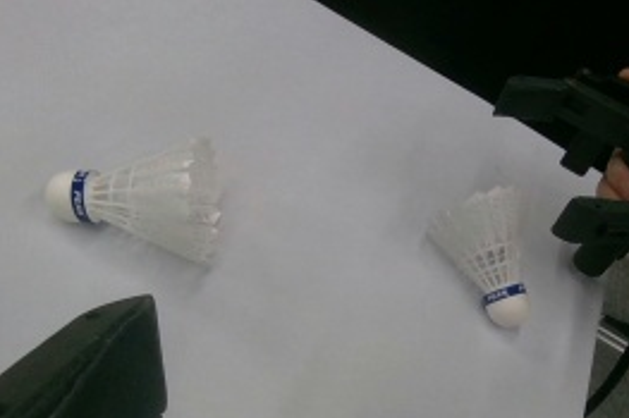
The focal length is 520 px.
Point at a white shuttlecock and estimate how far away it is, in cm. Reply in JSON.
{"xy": [154, 197], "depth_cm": 23.6}
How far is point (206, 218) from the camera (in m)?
0.278
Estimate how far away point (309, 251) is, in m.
0.304
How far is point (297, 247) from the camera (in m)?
0.303
